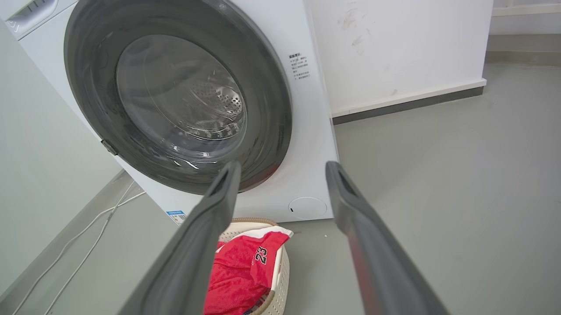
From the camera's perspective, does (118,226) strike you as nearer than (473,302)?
No

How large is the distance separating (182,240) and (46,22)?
0.62 metres

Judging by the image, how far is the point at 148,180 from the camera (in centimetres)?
65.6

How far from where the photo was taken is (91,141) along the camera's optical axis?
119.3cm

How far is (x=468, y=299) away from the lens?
1.443ft

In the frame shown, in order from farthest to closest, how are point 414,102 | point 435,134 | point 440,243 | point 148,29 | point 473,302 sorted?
point 414,102
point 435,134
point 440,243
point 473,302
point 148,29

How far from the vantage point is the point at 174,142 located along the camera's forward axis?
0.59m

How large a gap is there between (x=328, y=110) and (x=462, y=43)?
32.82 inches

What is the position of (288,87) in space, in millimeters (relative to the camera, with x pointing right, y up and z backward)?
(20, 129, -410)

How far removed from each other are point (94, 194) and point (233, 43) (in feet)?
4.39

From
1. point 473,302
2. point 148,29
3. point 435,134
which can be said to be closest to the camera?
point 148,29

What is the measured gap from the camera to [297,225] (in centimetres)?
71.8

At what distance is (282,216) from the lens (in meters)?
0.69

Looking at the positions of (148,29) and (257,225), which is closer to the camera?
(148,29)

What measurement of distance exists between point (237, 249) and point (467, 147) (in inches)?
33.47

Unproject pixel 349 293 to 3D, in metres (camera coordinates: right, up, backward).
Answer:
(0.175, -0.341, -0.522)

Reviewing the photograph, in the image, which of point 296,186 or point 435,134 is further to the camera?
point 435,134

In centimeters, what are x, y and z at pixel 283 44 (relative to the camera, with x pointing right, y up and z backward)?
(0.9, 19.3, -37.4)

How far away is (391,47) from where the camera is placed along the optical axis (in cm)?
87.6

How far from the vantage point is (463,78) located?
91.1 centimetres

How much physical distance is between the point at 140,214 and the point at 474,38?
5.469 feet

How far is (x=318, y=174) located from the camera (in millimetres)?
558

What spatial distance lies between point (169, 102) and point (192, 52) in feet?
0.53
